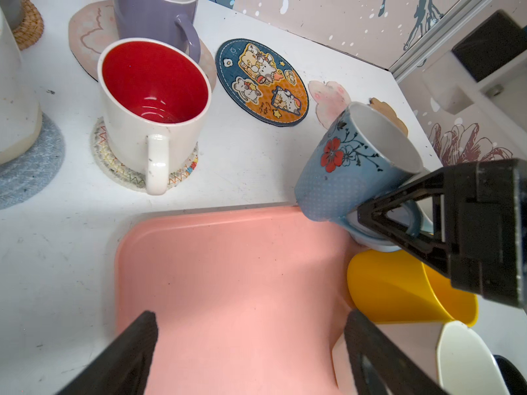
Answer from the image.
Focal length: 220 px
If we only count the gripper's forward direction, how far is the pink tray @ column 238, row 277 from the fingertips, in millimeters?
Approx. 104mm.
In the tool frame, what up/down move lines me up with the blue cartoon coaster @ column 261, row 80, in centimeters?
8cm up.
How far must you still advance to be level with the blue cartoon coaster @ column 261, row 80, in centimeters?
Approx. 36cm.
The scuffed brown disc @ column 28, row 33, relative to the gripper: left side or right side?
Left.
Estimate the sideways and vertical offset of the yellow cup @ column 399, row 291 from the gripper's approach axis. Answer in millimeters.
150mm right and 95mm down.
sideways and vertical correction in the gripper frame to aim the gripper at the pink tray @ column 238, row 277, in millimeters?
11mm left and 87mm down.
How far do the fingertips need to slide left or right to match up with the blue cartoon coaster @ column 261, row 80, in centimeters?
2cm right.
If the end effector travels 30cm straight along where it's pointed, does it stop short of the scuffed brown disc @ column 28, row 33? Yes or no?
No.
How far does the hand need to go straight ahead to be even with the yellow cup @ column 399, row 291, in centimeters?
Approx. 9cm.
